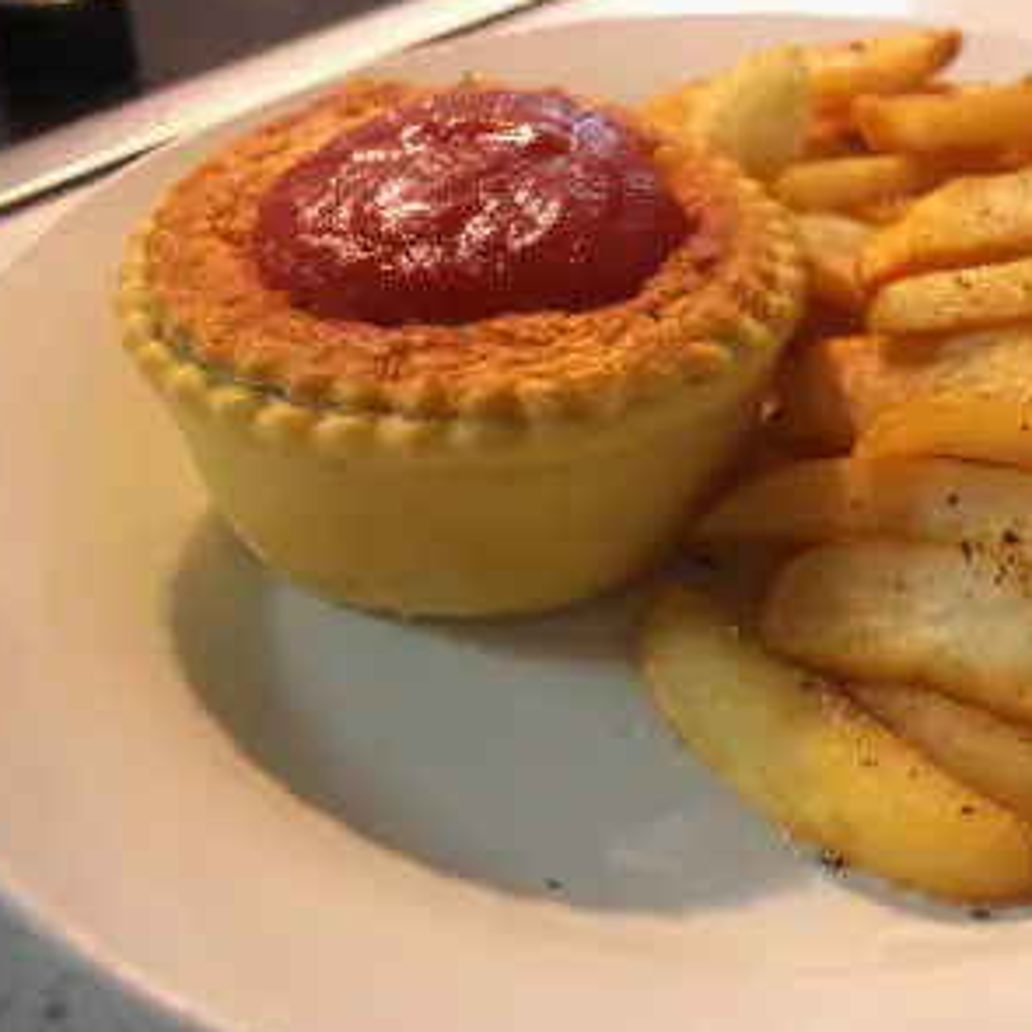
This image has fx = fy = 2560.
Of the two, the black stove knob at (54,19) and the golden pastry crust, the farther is the black stove knob.
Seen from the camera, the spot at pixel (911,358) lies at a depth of 0.39 metres.
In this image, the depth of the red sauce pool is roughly 0.38 metres.
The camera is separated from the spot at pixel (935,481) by 0.36 metres.
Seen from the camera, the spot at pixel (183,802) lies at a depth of 0.34 metres.
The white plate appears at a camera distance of 0.35 metres.
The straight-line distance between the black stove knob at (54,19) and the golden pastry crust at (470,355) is 0.25 metres.
